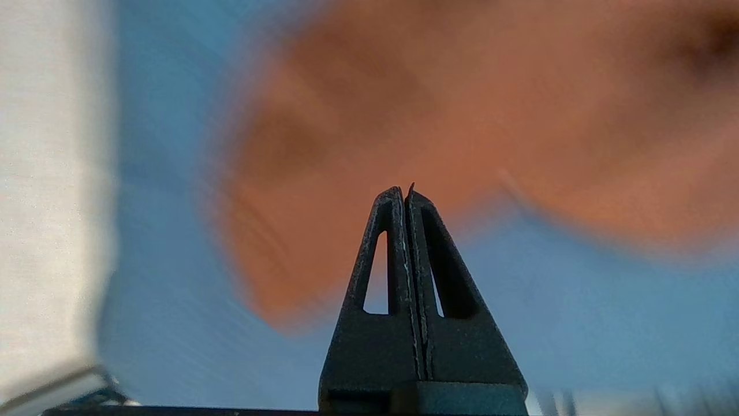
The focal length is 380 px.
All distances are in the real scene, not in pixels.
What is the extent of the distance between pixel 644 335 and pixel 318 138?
0.29 m

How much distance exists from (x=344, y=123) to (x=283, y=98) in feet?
0.11

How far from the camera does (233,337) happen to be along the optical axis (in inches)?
8.74

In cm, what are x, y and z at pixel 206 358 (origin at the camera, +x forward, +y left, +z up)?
(22.2, 9.7, -8.7)

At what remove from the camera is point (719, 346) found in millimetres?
297

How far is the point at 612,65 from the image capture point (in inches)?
8.52

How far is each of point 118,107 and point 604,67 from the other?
0.26m

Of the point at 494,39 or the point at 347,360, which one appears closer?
the point at 347,360

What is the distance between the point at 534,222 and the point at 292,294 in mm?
158

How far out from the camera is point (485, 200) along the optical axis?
0.747 feet

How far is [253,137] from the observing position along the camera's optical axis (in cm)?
19.2

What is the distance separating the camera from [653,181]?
9.64 inches

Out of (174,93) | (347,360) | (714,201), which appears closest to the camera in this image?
(347,360)

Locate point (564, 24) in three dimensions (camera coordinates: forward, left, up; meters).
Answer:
(0.204, -0.107, 0.103)

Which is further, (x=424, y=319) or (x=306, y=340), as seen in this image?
(x=306, y=340)

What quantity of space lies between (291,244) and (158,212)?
72 mm

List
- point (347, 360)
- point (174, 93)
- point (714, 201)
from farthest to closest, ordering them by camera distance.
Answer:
1. point (714, 201)
2. point (174, 93)
3. point (347, 360)

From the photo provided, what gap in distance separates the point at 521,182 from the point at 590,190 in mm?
51

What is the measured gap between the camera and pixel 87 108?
0.18 metres

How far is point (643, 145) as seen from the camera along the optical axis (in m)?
0.24

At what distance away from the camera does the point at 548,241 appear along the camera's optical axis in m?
0.25

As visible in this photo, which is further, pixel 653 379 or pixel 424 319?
pixel 653 379

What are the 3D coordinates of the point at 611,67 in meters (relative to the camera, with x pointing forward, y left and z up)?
(0.217, -0.140, 0.084)
